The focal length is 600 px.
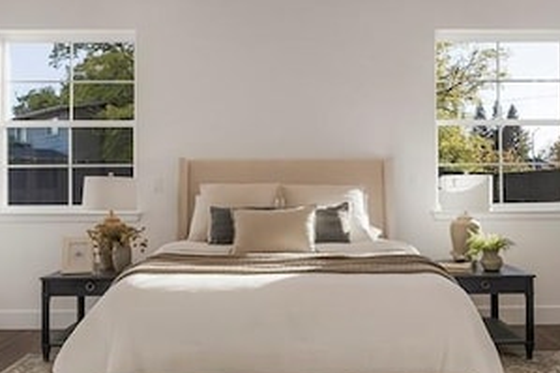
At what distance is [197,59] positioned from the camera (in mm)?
4689

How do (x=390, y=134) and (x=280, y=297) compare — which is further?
(x=390, y=134)

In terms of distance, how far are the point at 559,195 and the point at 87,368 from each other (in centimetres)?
401

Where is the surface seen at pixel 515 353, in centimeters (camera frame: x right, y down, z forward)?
(155, 109, 395)

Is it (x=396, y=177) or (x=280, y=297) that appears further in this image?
(x=396, y=177)

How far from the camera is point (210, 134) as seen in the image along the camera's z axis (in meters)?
4.67

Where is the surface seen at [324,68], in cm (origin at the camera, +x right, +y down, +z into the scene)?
(35, -92, 468)

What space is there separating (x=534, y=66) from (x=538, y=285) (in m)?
1.77

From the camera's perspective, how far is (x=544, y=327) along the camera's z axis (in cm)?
460

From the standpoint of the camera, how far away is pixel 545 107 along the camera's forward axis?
4903 mm

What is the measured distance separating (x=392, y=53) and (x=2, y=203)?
3.32 metres

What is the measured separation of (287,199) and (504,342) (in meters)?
1.72

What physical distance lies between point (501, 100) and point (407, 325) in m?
3.20

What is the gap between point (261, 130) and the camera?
4662mm

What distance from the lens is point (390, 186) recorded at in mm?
4525

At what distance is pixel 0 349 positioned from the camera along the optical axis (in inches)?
163

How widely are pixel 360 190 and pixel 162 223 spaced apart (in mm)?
1560

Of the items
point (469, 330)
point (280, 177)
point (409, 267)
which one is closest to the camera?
point (469, 330)

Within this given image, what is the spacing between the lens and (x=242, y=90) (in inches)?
184

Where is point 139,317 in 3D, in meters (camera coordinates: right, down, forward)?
(-0.53, 0.49, 2.28)

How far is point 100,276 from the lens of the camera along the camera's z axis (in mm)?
3989

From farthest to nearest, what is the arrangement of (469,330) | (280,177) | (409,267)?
(280,177) > (409,267) > (469,330)

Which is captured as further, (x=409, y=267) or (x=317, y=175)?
(x=317, y=175)
